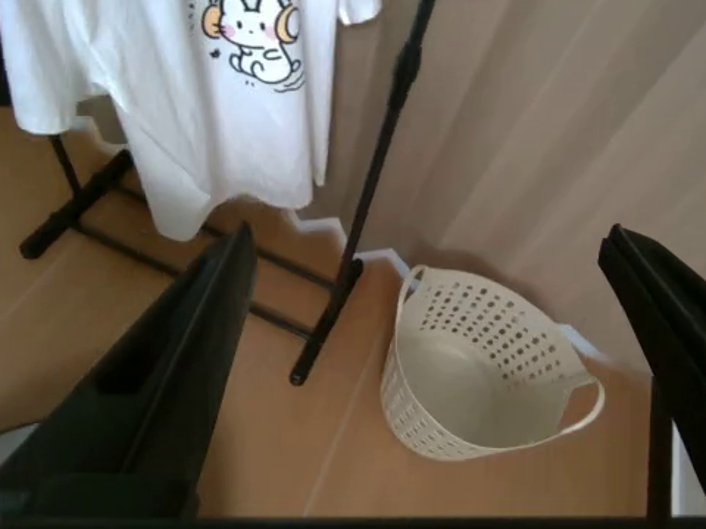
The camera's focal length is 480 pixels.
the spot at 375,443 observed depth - 1103 mm
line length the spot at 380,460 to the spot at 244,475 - 298 mm
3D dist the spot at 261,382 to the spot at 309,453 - 196 mm
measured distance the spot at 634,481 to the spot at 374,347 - 748 mm
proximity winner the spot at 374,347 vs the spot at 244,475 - the spot at 244,475
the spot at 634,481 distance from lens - 1136 mm
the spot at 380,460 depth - 1086 mm
